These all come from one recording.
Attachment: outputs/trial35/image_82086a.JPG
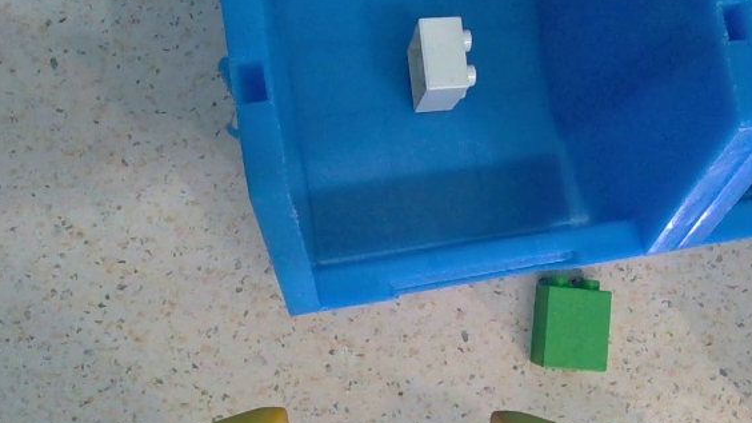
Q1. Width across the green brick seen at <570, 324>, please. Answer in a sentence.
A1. The breadth of the green brick seen at <570, 324> is about 35 mm.

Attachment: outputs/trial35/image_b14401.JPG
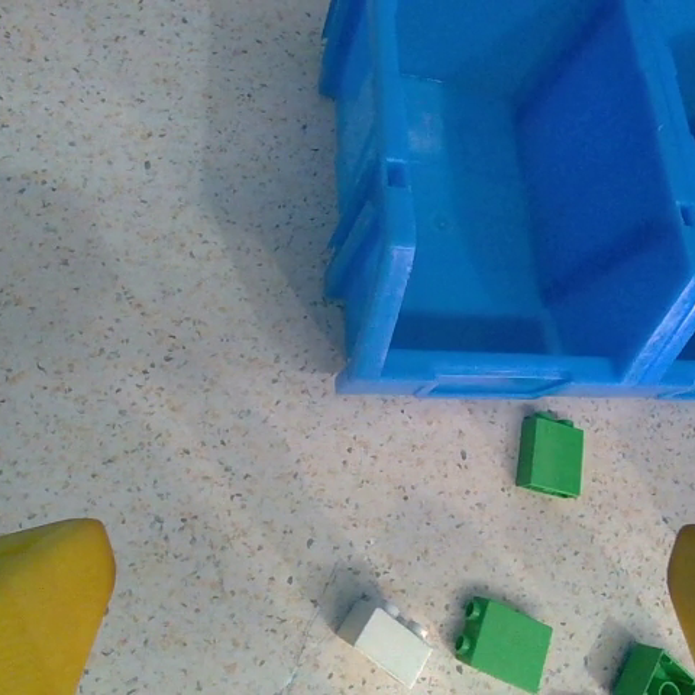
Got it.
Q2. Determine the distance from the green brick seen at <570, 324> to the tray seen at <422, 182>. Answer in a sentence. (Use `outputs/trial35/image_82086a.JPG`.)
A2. Between the green brick seen at <570, 324> and the tray seen at <422, 182>, the distance is 97 mm.

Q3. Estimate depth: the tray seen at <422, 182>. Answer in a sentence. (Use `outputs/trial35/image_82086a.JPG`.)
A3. Relative to the camera, the tray seen at <422, 182> sits at a depth of 251 mm.

